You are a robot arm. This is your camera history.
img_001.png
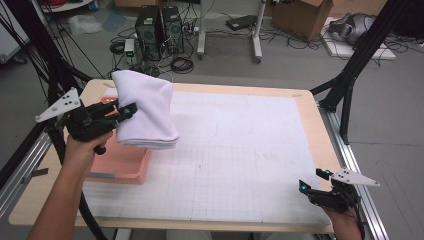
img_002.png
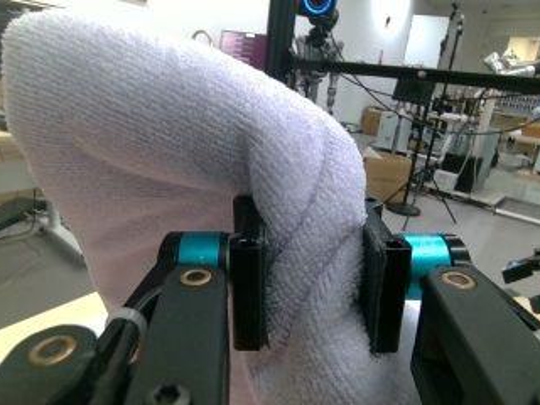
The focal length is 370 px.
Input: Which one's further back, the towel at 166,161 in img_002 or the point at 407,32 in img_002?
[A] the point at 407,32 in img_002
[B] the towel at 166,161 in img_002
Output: [A] the point at 407,32 in img_002
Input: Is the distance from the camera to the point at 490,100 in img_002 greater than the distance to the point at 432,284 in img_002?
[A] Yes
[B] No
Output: [A] Yes
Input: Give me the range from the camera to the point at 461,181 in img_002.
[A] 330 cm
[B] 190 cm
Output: [A] 330 cm
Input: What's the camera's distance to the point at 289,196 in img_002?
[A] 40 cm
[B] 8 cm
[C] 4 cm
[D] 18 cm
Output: [B] 8 cm
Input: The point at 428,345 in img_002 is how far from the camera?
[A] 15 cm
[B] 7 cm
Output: [B] 7 cm
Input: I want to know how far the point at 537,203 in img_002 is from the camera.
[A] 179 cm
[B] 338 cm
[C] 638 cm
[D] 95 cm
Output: [B] 338 cm
